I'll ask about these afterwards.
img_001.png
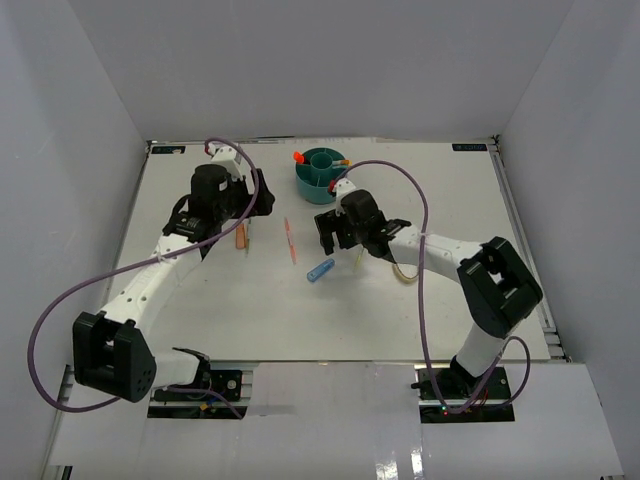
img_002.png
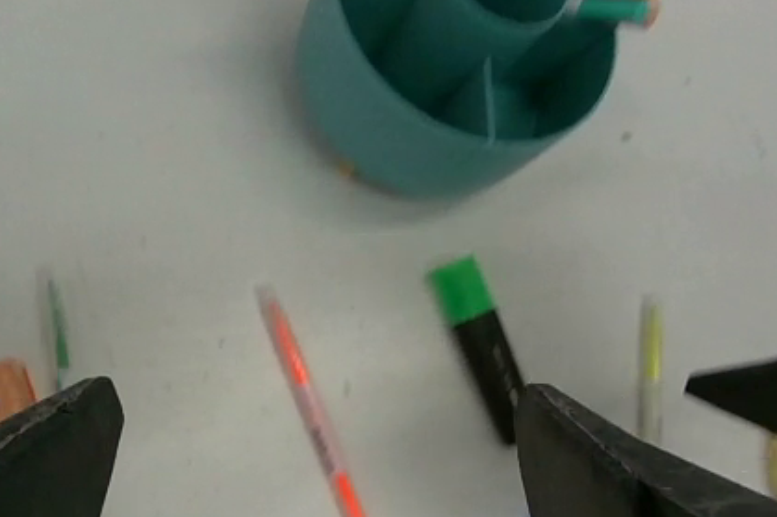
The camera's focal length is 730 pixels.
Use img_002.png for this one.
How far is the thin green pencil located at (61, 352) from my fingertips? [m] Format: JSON {"value_m": 0.230}
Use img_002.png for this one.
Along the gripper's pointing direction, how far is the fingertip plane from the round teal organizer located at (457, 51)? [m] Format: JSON {"value_m": 0.223}
